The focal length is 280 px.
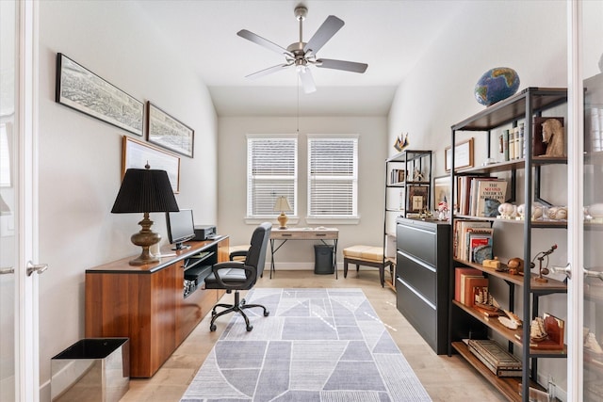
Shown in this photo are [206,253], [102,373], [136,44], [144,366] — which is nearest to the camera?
[102,373]

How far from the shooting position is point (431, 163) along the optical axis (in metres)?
3.45

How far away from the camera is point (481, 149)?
7.96ft

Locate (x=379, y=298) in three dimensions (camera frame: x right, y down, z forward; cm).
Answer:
(99, 125, 361)

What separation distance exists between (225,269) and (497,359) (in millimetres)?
2452

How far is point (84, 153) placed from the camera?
201 centimetres

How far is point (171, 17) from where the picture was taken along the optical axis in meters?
2.86

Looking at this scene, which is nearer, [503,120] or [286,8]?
[503,120]

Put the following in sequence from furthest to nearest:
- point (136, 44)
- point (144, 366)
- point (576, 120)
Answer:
point (136, 44) > point (144, 366) > point (576, 120)

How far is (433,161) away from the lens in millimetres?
3408

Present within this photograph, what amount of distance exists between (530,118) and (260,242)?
2.14m

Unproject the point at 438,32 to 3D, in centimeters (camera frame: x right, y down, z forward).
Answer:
(151, -186, 311)

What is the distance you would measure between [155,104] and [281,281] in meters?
2.93

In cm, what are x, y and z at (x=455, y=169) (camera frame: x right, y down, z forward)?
(135, -27, 248)

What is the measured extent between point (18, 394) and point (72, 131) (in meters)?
1.52

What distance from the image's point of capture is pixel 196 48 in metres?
3.45

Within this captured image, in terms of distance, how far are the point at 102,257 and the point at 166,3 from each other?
2.36 metres

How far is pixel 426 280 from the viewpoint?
2.52 meters

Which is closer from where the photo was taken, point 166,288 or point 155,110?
point 166,288

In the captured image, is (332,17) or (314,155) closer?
(332,17)

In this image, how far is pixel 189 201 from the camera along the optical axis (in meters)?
3.87

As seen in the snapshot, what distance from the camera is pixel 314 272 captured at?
4.88 metres

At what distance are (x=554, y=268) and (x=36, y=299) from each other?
222 cm
